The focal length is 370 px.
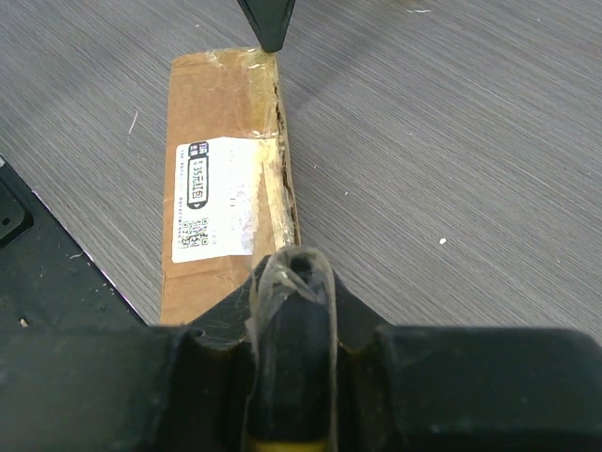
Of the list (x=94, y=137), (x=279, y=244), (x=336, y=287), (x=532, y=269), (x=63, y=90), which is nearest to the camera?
(x=336, y=287)

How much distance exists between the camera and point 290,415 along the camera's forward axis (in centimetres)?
6.3

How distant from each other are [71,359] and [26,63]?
44.9 centimetres

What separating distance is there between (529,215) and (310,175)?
0.17m

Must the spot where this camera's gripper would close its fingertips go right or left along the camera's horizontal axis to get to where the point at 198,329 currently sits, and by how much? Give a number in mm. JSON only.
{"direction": "left", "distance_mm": 19}

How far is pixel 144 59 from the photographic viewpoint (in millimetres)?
355

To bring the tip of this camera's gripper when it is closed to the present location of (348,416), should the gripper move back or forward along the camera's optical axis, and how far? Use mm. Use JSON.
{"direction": "back", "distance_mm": 91}

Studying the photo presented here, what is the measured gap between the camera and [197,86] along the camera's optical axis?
241 millimetres

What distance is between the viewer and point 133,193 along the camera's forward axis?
0.30 m

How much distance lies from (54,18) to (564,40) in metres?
0.51

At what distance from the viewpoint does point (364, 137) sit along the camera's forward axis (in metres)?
0.31

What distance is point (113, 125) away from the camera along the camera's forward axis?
32.7cm

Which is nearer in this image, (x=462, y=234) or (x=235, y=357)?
(x=235, y=357)

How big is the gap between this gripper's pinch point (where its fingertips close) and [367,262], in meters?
0.13

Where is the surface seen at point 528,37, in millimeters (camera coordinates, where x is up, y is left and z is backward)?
(176, -211, -340)

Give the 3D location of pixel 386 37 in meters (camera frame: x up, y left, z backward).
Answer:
(0.179, -0.080, -0.349)

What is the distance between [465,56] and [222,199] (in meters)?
0.27

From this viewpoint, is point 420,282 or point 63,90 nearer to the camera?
point 420,282

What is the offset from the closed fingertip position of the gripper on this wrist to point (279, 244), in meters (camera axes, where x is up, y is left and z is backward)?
(0.008, 0.009, -0.052)

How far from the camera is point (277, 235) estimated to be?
203mm

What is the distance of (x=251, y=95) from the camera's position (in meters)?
0.24

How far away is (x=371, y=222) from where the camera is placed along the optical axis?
28.0 cm

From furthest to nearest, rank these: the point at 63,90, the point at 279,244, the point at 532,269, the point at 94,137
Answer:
1. the point at 63,90
2. the point at 94,137
3. the point at 532,269
4. the point at 279,244

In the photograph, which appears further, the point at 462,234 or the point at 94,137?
the point at 94,137

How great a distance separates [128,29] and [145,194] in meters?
0.20

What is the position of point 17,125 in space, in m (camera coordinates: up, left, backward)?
(0.091, 0.261, -0.333)

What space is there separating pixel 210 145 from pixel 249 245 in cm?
7.0
